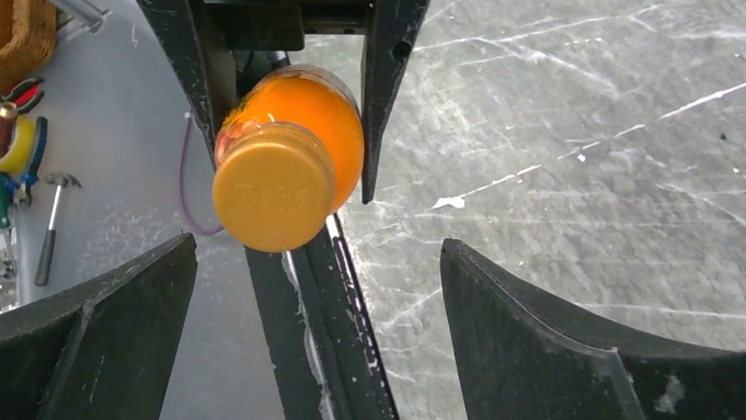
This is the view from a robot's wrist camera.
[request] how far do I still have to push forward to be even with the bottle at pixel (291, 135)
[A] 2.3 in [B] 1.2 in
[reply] [B] 1.2 in
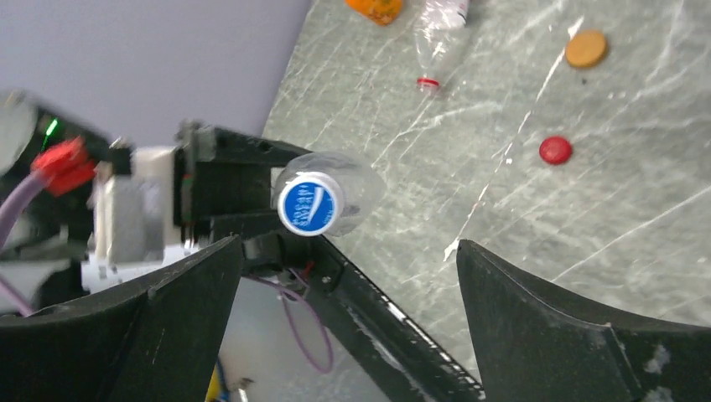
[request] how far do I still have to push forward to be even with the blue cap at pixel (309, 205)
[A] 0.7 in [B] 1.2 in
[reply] [B] 1.2 in
